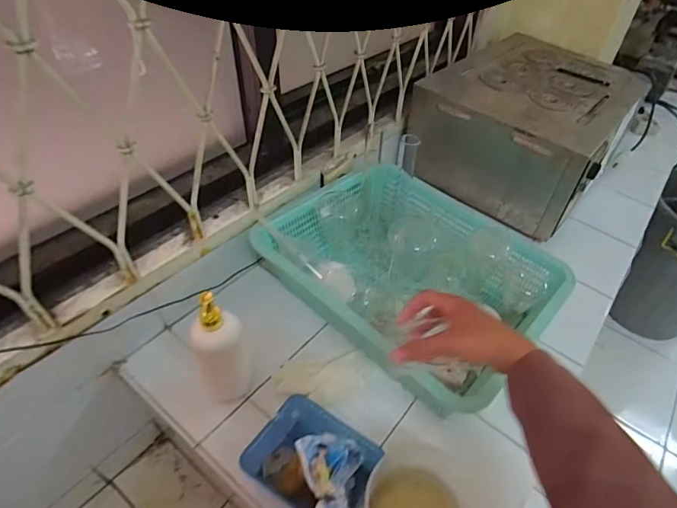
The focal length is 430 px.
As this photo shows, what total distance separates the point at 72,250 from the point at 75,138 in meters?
0.20

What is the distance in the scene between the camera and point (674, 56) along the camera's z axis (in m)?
1.43

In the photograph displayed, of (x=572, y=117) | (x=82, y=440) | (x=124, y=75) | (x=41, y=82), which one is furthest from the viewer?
(x=572, y=117)

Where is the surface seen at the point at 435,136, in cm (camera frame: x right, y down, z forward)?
(22.9, -27.2, 97.1)

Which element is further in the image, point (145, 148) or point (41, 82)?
point (145, 148)

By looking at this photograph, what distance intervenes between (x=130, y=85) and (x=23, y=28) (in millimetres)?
105

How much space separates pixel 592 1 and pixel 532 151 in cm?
60.7

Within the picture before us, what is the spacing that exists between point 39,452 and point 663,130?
5.719 ft

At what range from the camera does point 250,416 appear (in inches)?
26.11

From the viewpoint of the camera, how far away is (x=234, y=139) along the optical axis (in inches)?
31.66

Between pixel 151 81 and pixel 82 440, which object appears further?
pixel 82 440

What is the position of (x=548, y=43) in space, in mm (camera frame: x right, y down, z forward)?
(623, -625, 1201)

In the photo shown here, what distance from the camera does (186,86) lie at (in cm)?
55.2

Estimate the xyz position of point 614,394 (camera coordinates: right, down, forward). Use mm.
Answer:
(1176, 601, 1703)

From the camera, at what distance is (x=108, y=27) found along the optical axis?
45.8 centimetres

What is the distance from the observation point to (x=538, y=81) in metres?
1.00

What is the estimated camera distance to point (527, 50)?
1.15m

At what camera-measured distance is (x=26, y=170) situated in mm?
472

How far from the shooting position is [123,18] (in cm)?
46.3

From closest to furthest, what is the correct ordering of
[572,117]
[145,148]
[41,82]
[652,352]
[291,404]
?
[41,82]
[145,148]
[291,404]
[572,117]
[652,352]

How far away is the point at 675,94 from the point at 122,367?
2.09 metres

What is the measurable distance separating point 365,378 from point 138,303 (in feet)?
1.20

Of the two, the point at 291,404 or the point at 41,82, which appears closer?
the point at 41,82
